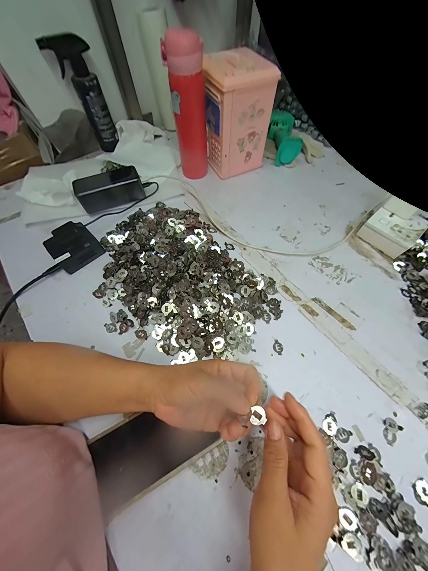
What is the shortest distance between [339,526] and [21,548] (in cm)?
30.1

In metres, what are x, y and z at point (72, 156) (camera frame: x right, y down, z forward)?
(-0.379, -0.346, 0.544)

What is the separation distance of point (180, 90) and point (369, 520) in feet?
2.224

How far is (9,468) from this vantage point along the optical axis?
156 millimetres

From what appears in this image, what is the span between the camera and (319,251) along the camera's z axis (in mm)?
408

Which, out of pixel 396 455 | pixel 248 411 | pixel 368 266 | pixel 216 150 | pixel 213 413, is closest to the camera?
pixel 248 411

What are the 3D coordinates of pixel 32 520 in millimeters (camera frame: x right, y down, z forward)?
(-137, 177, 152)

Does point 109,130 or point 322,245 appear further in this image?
point 109,130

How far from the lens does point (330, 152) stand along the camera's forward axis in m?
0.558

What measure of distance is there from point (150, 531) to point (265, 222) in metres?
0.499

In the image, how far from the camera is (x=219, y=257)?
0.385 meters

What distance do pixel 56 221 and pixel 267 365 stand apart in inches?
20.31

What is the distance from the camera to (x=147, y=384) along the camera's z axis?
0.759 ft

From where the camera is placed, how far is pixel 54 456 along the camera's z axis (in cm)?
18.6

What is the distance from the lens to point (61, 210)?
1.435ft

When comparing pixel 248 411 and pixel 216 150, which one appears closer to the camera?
pixel 248 411

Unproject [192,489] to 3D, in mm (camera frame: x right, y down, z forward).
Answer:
(-25, 242, 240)

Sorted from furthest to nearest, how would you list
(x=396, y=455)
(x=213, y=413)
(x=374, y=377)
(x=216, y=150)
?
(x=216, y=150)
(x=374, y=377)
(x=396, y=455)
(x=213, y=413)

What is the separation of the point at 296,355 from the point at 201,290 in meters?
0.182

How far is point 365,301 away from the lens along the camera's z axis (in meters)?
0.356

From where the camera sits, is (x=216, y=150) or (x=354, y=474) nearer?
(x=354, y=474)

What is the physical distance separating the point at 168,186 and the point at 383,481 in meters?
0.612

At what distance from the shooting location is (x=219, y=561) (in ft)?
0.707
